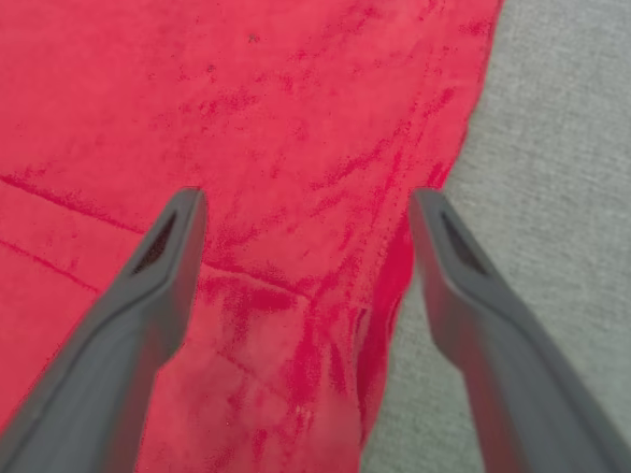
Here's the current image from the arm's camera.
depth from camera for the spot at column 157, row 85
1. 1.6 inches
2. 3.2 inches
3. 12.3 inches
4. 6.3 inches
4. 6.3 inches
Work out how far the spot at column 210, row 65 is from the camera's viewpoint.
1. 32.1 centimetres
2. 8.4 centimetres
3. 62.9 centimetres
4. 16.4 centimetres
4. 16.4 centimetres
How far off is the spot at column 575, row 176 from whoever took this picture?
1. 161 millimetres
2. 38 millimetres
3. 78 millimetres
1. 161 millimetres
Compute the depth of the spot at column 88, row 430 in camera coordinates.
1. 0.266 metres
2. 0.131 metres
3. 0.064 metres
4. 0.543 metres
3. 0.064 metres
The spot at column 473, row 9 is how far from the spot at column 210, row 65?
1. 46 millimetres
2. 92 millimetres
2. 92 millimetres
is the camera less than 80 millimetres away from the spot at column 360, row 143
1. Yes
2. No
2. No
